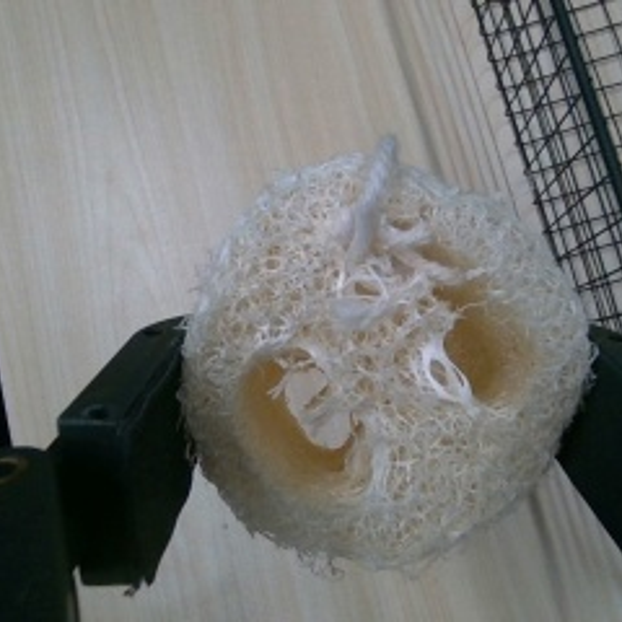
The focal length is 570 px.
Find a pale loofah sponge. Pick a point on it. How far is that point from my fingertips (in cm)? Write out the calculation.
Where the fingertips would meet: at (365, 343), depth ≈ 11.2 cm
Pale loofah sponge: at (387, 356), depth ≈ 6.9 cm
Ahead = object depth − fingertip depth = 6.9 − 11.2 = -4.3 cm
Right of the fingertips ≈ -0.1 cm
Down from the fingertips ≈ -0.1 cm
Total distance = √(ahead² + right² + down²) = √((-4.3)² + (-0.1)² + (-0.1)²) = 4.3 cm
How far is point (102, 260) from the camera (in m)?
0.25
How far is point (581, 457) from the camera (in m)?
0.08
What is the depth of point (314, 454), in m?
0.07
